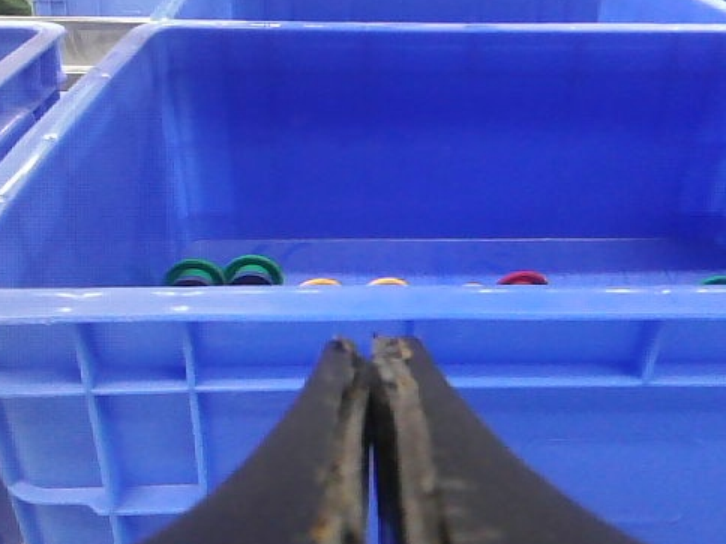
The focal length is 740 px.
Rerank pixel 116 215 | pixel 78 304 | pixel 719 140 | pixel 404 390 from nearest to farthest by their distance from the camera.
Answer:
pixel 404 390 < pixel 78 304 < pixel 116 215 < pixel 719 140

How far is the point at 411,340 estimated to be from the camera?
115 mm

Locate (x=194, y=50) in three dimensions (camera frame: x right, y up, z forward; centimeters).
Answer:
(-10.5, 13.9, 45.6)

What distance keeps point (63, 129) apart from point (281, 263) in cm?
22.4

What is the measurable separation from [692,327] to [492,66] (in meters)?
0.302

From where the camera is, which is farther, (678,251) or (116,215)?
(678,251)

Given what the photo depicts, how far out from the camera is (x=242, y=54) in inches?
18.08

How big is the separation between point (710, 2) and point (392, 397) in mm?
571

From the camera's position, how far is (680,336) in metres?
0.209

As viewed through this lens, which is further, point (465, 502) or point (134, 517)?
point (134, 517)

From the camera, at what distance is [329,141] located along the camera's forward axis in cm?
49.3

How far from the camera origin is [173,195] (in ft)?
1.586

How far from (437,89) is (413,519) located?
432 millimetres

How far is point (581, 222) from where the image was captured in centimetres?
53.5

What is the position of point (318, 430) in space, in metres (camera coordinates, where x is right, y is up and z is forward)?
(-0.005, -0.018, 0.085)

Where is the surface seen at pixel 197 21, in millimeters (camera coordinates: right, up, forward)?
(-104, 158, 459)

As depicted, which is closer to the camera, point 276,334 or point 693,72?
point 276,334

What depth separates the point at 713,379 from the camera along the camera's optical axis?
21.8 cm

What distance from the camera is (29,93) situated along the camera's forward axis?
39.4cm

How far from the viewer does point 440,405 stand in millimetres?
91

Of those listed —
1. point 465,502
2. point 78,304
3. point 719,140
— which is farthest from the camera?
point 719,140

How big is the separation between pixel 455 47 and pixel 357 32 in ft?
0.206

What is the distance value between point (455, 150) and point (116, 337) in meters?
0.340
